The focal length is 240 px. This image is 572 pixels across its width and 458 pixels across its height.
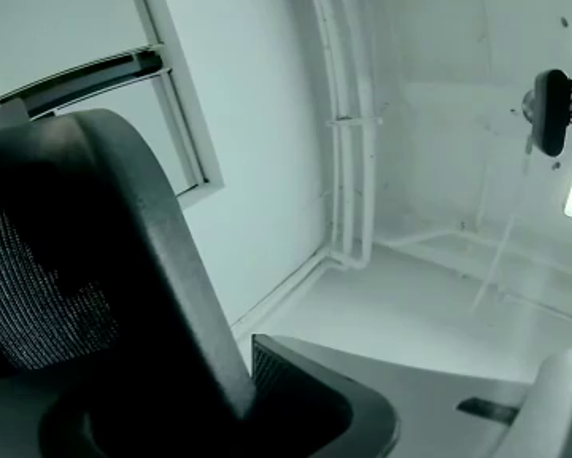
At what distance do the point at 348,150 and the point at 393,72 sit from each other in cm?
85.4

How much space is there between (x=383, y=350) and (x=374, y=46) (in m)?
2.418

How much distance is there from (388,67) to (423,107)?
1.442 ft

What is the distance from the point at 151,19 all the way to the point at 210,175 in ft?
3.032

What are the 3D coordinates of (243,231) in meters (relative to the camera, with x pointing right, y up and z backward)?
(-0.267, -0.016, -1.538)

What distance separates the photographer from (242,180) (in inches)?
55.51

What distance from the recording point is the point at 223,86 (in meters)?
1.134

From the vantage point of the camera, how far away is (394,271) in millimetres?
2511

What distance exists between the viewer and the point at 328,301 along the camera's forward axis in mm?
2236

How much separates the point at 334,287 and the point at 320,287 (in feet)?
0.450

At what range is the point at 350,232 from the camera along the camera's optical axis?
218.6cm

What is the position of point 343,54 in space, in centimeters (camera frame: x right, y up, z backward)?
(44.3, 113.3, -142.6)

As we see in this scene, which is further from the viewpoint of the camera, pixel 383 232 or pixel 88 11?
pixel 383 232

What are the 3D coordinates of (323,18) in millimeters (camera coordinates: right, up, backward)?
(328, 1353, -1305)

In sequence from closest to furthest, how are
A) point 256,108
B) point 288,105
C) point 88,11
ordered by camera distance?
1. point 88,11
2. point 256,108
3. point 288,105

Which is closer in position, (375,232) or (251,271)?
(251,271)

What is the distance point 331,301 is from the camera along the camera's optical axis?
88.07 inches

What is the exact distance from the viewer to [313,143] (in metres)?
1.896

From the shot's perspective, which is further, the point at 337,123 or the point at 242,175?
the point at 337,123

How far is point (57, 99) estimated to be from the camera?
0.669m

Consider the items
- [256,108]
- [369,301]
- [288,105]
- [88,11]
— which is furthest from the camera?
[369,301]

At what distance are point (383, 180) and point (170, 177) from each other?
2120mm

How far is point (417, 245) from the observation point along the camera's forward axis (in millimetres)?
2417
